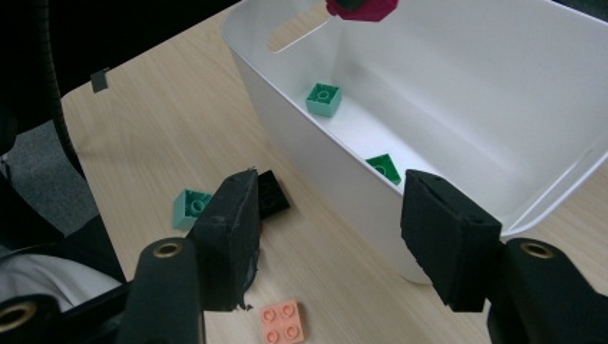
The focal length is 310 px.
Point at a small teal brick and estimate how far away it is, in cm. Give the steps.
Location: (191, 202)
Endpoints: (173, 227), (197, 193)
Apparent span = sqrt((197 - 173)^2 + (227 - 193)^2) = 42 px
Real span: about 4.0 cm
Distance from the camera = focal length * real span / apparent span = 310 * 4.0 / 42 = 29.5 cm
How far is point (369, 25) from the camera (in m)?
0.34
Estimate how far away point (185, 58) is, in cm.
46.7
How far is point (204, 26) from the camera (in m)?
0.50
